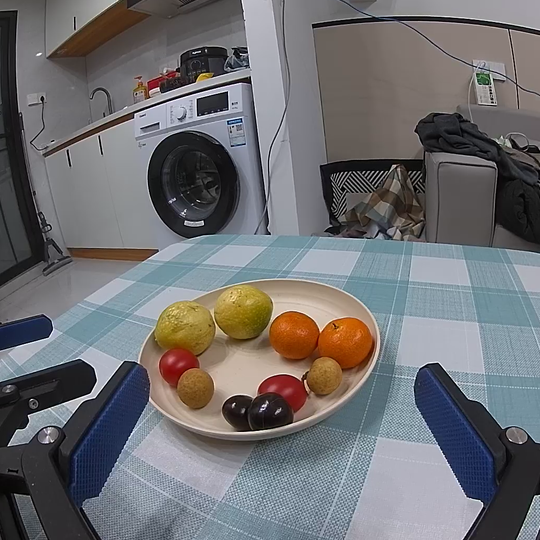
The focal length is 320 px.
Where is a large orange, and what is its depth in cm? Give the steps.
Location: (294, 333)
Opposite edges: (269, 329), (317, 341)
Size in the image = sqrt((317 - 269)^2 + (341 - 329)^2) = 49 px
True size: about 3.8 cm
Distance from the camera = focal length * true size / size in the image = 320 * 3.8 / 49 = 24.8 cm
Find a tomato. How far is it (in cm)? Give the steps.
Location: (285, 385)
Opposite edges: (265, 379), (306, 400)
Size in the image = sqrt((306 - 265)^2 + (400 - 379)^2) = 46 px
True size: about 2.9 cm
Distance from the camera = focal length * true size / size in the image = 320 * 2.9 / 46 = 20.2 cm
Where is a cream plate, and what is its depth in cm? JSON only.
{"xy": [239, 366], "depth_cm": 25.6}
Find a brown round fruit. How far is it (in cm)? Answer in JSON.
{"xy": [195, 387], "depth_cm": 20.6}
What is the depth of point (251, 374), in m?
0.25
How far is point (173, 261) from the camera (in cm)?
49.9
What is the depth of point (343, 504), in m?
0.14
